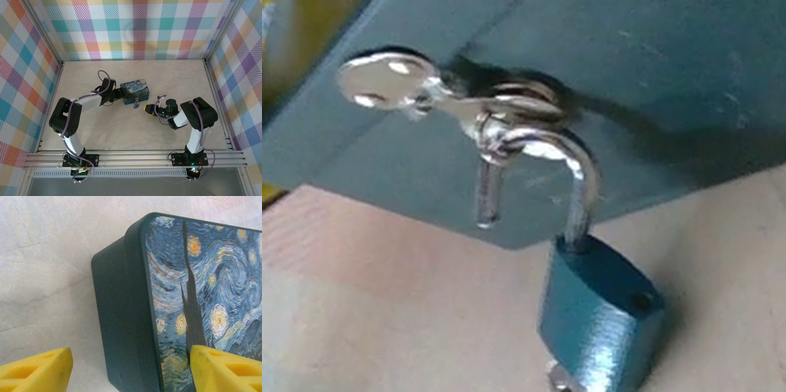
### How distant is the small blue padlock at [602, 326] from the point at [379, 197]? Tell me briefly.
That's roughly 76 mm.

### what depth is the point at [379, 197] at
Tell me briefly.
196 mm.

### From the camera's point of view, which is nearer: the point at [518, 223] or the small blue padlock at [602, 326]? Tell me briefly.
The small blue padlock at [602, 326] is the nearer one.

### Estimate the distance from the camera to the point at [705, 168]. Tell me briefly.
I'd estimate 148 mm.

### Does the point at [400, 366] appear deeper in the image than the point at [778, 293]?
yep

### What's the depth of the point at [601, 268] in this frame? Tell me briefly.
Close to 148 mm.

### Work out how far the point at [760, 141] is from the camera's viewpoint. Tell me briefly.
Estimated at 134 mm.

